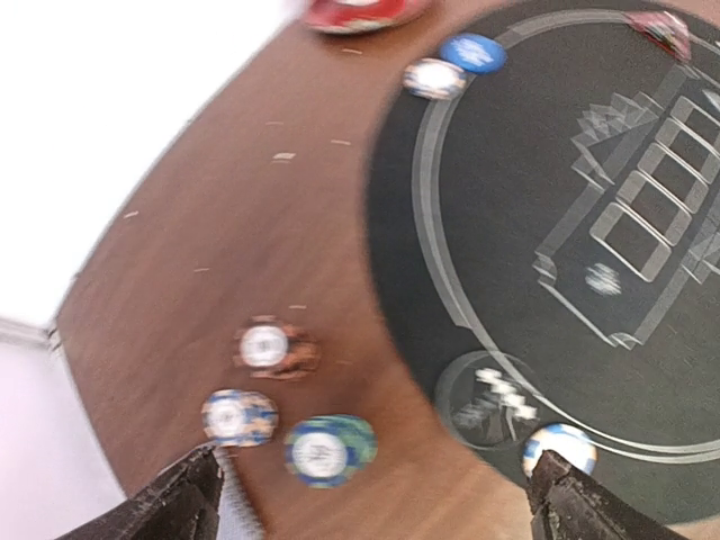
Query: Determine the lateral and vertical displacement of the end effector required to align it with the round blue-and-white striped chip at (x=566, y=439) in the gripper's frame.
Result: 0.115 m right and 0.078 m down.
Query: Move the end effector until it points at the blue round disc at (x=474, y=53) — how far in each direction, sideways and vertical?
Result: 0.089 m right and 0.154 m up.
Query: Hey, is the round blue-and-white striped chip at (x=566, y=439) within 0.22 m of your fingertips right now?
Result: Yes.
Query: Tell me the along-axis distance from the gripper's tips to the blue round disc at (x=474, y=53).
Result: 0.286 m.
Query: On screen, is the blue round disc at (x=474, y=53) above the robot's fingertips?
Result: Yes.
